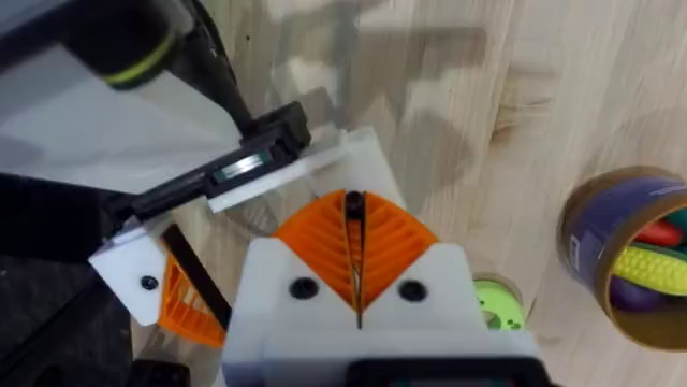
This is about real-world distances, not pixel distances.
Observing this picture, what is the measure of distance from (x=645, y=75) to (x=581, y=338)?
286 mm

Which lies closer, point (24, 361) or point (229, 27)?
point (24, 361)

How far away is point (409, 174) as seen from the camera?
38.7 cm

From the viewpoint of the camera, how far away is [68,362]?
63.85 inches

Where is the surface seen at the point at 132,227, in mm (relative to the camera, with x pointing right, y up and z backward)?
(-119, -22, -216)

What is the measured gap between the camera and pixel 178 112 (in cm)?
13.3

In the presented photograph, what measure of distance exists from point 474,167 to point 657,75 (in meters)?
0.17

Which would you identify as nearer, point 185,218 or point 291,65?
point 291,65

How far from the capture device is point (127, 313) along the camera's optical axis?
153.5 centimetres

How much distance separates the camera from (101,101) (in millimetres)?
108

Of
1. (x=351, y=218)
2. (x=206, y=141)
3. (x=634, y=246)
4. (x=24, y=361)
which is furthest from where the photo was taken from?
(x=634, y=246)

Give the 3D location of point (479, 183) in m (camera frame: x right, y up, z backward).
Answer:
(0.129, 0.005, -0.387)

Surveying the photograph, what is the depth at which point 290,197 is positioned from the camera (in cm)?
40.0

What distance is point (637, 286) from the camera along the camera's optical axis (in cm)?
34.5

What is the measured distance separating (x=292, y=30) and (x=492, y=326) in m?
0.36

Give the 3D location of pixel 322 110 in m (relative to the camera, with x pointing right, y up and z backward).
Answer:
(-0.024, 0.073, -0.369)

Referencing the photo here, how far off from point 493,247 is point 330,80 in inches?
9.37

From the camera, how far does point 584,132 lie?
36.7 centimetres

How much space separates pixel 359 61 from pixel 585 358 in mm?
420

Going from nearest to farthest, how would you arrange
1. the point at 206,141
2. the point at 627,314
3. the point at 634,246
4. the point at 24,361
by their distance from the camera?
the point at 206,141 < the point at 24,361 < the point at 634,246 < the point at 627,314

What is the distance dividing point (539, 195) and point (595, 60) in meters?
0.13

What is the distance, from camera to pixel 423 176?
0.39 m

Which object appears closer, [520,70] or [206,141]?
[206,141]
